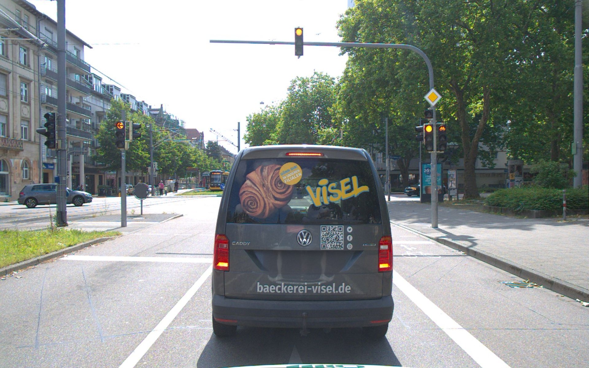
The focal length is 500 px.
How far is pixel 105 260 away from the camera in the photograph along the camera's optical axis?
9203mm

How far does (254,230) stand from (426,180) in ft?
88.8

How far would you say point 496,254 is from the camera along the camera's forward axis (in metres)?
9.67

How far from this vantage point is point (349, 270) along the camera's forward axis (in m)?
4.18

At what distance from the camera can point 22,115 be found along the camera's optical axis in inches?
1921

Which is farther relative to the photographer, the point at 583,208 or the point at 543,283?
the point at 583,208

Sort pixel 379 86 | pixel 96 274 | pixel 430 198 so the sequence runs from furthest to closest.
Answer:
1. pixel 379 86
2. pixel 430 198
3. pixel 96 274

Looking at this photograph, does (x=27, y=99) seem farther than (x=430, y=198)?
Yes

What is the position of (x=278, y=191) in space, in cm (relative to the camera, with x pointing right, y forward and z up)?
(-18, 425, -9)

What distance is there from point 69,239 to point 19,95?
44.5 meters

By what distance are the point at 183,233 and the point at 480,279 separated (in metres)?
8.73

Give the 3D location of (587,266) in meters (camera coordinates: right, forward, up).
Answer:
(4.77, 8.20, -1.35)

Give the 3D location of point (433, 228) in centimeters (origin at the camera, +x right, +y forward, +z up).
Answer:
(419, 1546, -141)

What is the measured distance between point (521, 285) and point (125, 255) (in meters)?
7.20

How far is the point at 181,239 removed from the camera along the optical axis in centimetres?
1247

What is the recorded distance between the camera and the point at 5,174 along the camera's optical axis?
150 feet

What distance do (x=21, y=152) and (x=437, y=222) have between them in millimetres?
43604

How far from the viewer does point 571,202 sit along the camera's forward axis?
57.9ft

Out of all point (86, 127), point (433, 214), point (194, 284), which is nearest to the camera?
point (194, 284)

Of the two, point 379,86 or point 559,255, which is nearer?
point 559,255

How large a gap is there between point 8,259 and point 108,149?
70.7 metres

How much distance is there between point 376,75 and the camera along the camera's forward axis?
1329 inches

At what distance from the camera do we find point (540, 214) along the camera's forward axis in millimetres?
17481
